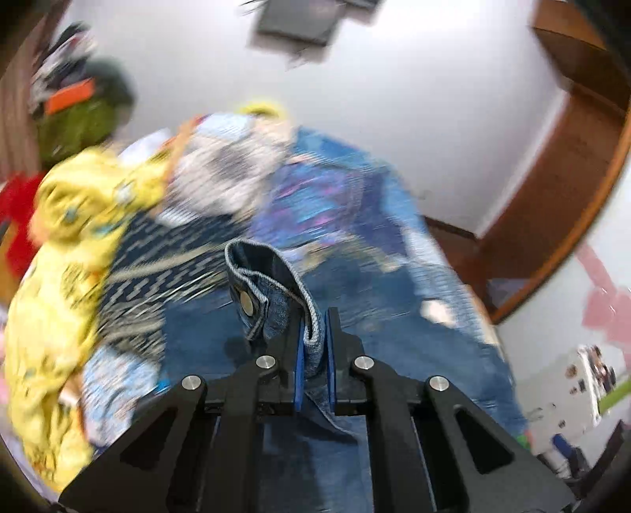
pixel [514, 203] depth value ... 159 cm
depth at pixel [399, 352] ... 32 cm
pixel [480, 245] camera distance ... 196 cm
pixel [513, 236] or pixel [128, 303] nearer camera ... pixel [128, 303]
